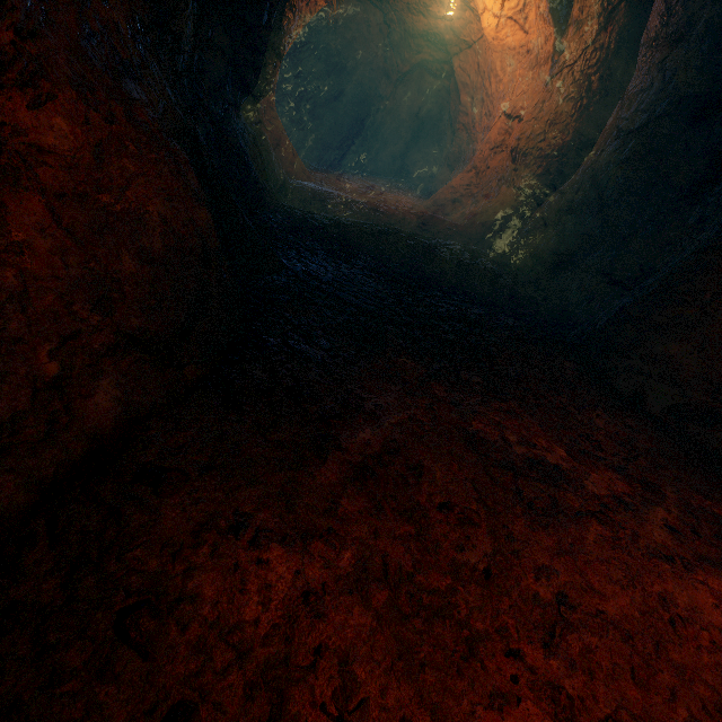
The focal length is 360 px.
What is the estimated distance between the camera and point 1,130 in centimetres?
109

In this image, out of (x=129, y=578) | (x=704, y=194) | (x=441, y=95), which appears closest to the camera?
(x=129, y=578)

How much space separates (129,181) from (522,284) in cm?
493

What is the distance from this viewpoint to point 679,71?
171 inches

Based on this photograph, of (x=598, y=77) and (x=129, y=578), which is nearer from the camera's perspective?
(x=129, y=578)

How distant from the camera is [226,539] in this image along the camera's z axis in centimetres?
124

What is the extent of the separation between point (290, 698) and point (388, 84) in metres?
14.9

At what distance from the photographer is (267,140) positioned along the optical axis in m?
6.51

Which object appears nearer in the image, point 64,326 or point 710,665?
point 64,326

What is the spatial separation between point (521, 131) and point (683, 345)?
609 cm

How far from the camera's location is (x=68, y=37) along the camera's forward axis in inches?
54.4

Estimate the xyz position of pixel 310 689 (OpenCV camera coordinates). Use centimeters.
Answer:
(-14, 93, 102)

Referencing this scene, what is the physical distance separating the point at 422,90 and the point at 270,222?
11141mm

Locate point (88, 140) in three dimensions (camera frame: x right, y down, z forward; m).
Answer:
(-1.04, -0.84, 1.37)

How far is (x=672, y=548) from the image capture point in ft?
5.86

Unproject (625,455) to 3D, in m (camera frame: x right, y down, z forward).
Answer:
(1.79, 0.64, 2.44)

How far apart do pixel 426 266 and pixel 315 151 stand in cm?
1015

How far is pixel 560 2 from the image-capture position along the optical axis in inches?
255

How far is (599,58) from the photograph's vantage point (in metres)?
5.71

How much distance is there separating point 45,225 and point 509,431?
7.87ft

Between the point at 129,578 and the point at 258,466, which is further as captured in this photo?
the point at 258,466

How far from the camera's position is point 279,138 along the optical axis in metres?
8.04

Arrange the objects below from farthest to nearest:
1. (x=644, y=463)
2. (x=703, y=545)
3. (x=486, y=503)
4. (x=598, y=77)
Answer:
(x=598, y=77) → (x=644, y=463) → (x=703, y=545) → (x=486, y=503)
